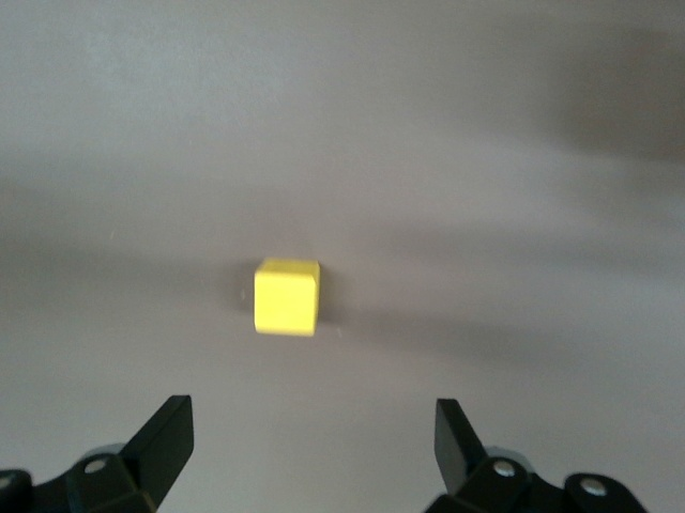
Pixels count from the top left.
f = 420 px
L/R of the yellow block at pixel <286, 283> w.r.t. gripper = left
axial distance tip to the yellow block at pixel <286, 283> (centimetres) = 17
